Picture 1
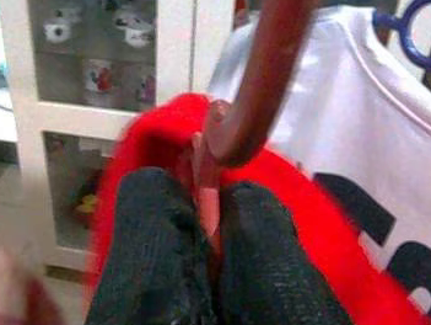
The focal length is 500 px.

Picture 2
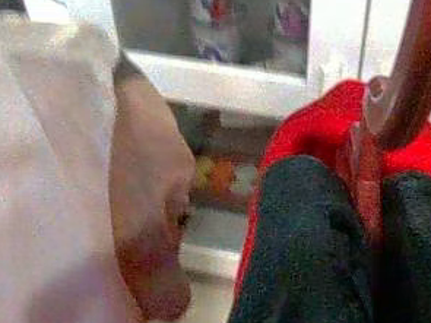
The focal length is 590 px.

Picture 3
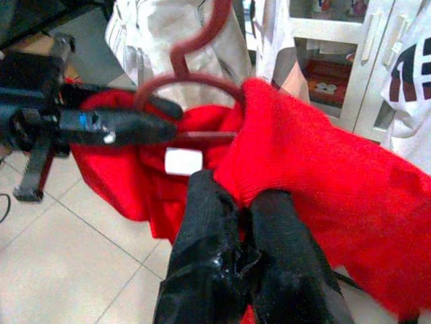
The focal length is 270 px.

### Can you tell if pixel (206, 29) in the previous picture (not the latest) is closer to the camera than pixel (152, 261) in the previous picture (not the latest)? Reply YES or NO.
NO

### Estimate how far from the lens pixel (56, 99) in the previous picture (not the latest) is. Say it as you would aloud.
thirteen inches

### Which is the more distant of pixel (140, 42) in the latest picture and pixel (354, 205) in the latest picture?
pixel (140, 42) in the latest picture

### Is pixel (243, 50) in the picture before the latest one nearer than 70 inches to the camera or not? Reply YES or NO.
YES

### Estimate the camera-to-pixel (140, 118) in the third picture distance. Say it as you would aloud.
seven inches

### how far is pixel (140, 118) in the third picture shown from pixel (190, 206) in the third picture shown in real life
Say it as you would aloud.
four inches

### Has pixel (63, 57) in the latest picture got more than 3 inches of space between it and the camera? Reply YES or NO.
YES

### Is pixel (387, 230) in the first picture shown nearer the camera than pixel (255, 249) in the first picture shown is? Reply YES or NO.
NO

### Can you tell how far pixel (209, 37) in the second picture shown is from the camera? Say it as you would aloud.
thirty-three inches

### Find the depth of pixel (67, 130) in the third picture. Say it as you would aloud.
six inches

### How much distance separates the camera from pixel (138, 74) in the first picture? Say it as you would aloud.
thirty-eight inches

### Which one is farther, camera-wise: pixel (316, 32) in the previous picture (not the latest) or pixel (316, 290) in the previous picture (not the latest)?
pixel (316, 32) in the previous picture (not the latest)

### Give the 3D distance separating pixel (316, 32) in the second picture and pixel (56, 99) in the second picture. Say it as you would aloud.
seventeen inches

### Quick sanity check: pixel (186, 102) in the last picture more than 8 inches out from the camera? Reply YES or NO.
YES

